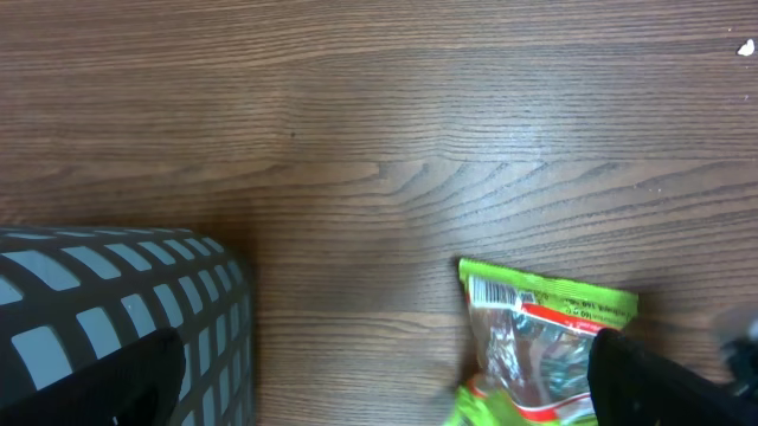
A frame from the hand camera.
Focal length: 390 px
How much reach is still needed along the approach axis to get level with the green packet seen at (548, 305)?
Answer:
approx. 0.163m
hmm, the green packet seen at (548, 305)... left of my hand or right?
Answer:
right
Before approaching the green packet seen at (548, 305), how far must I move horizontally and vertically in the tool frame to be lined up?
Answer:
right by 0.129m / down by 0.121m
